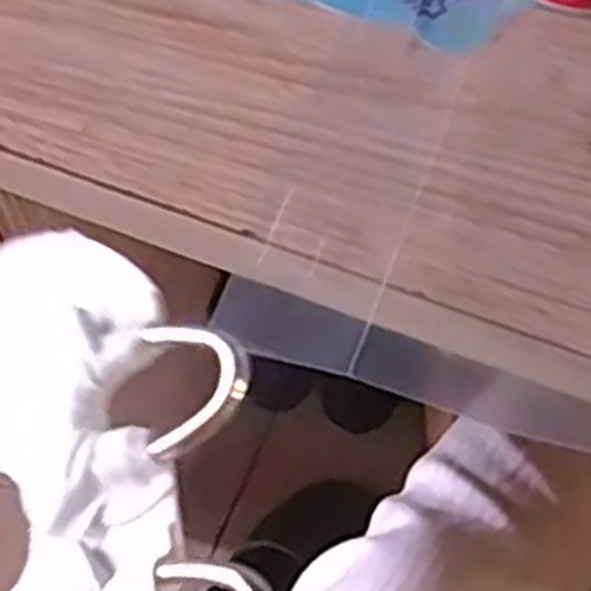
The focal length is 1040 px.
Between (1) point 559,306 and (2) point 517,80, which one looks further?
(2) point 517,80

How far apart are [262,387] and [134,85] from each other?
693 mm

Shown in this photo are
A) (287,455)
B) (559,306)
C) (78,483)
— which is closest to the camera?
(78,483)

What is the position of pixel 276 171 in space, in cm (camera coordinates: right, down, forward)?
(-0.6, -3.7, 30.7)

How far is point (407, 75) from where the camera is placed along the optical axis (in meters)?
0.322

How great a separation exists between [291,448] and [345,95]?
0.710m

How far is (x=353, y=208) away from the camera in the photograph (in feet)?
0.981

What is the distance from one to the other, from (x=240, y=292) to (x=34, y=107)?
91 millimetres

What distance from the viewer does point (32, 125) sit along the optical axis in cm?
31.4

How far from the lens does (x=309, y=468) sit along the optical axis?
0.993 meters

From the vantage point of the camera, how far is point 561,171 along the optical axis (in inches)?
12.12

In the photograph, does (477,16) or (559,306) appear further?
(477,16)

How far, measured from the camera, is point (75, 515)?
0.135 metres

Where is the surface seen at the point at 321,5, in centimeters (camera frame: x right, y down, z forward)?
(0.8, -9.4, 33.7)

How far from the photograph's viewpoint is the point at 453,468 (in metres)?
0.529

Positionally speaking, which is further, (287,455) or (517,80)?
(287,455)

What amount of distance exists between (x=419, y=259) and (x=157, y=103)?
95mm

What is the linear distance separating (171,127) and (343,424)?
2.341ft

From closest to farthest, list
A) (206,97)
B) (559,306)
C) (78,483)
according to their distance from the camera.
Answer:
(78,483) < (559,306) < (206,97)

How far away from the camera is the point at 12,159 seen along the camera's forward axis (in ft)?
1.017

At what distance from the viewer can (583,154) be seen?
1.021 feet

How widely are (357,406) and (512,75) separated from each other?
2.308 ft

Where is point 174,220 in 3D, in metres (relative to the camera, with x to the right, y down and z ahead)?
(-0.035, -0.022, 0.302)
